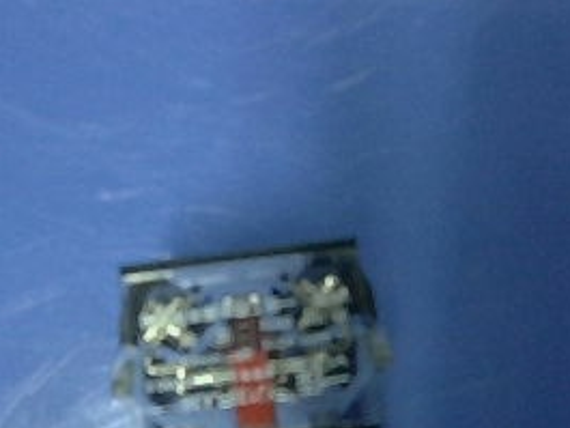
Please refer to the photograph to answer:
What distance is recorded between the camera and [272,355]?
12.9 cm

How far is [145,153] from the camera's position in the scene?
164 millimetres

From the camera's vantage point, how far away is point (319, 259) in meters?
0.134

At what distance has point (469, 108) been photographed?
165 millimetres

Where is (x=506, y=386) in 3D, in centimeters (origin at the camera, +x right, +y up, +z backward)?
(3.4, -2.7, -15.7)

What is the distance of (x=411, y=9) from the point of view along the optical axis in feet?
0.552

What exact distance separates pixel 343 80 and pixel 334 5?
0.013m

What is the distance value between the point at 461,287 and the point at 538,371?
0.058ft

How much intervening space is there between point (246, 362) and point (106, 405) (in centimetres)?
3.8

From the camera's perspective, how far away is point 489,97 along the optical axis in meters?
0.166

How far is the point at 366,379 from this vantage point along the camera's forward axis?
0.427 ft

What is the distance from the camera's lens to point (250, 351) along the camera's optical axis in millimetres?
129

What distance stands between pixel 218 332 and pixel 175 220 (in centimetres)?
3.6

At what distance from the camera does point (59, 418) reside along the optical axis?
15.6 centimetres

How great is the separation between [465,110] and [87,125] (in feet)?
0.202

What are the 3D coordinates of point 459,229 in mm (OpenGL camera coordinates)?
(28, -3, -162)

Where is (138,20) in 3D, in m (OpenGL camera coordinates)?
(-0.024, 0.032, -0.168)
